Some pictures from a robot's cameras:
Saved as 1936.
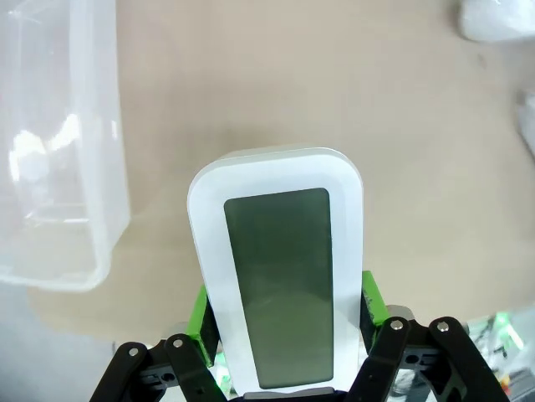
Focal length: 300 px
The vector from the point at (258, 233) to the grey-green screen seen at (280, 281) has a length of 22 mm.
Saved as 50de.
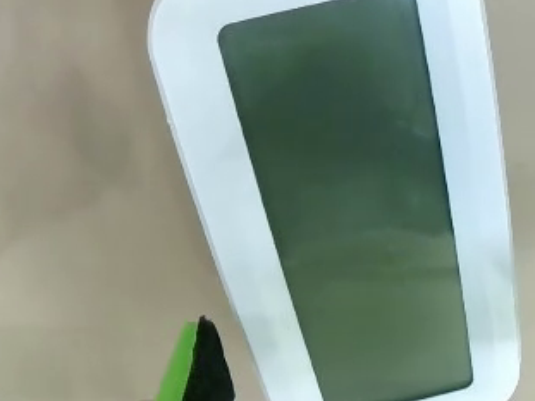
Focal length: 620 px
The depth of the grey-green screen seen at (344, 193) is 134 mm.
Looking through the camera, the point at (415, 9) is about 116 mm away.
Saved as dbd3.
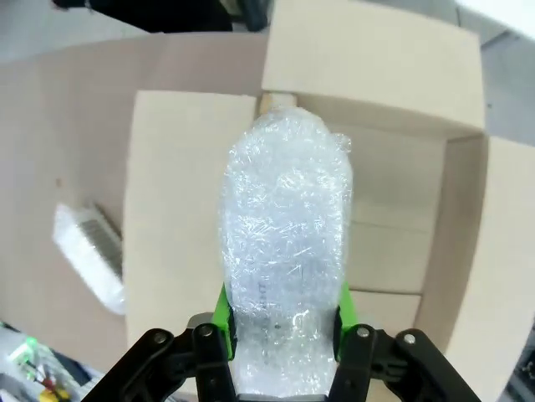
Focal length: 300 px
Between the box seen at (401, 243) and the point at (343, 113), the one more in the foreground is the point at (343, 113).
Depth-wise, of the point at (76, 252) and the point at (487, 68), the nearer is the point at (76, 252).
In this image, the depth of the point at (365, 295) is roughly 393 mm.
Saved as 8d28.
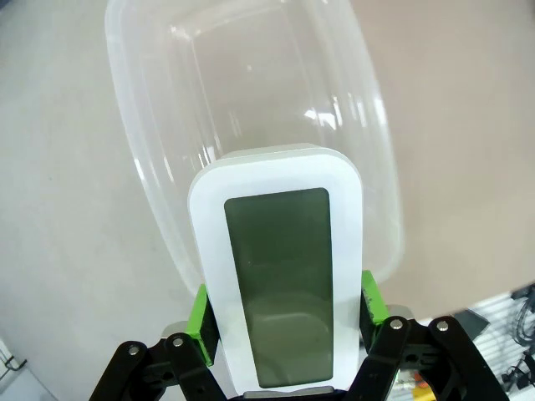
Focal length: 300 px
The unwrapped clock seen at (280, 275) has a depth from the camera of 116 mm.
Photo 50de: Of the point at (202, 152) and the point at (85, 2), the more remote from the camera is the point at (85, 2).
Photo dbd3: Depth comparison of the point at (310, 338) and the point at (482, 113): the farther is the point at (482, 113).
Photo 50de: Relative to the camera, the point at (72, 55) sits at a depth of 168 mm.
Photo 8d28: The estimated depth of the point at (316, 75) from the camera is 306 mm.
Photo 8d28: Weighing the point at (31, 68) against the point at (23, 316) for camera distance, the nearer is the point at (31, 68).
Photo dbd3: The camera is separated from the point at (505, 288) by 264 mm.
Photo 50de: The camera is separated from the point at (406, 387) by 159 mm.
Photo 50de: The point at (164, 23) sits 119 mm from the camera.
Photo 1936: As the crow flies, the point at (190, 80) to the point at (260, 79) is 64 mm.
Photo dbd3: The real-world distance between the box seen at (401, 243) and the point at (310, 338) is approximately 302 mm.
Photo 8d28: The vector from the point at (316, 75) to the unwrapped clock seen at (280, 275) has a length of 257 mm.
